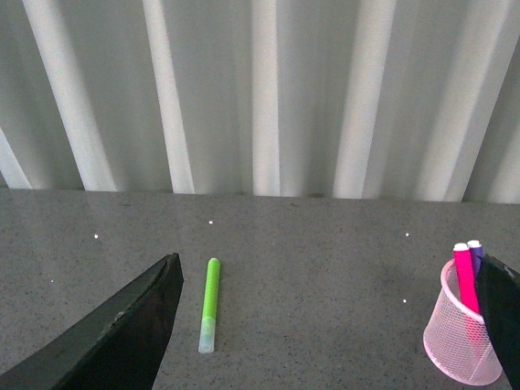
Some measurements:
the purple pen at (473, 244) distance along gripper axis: 21 cm.
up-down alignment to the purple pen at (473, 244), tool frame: 16 cm down.
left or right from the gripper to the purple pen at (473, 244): Right.
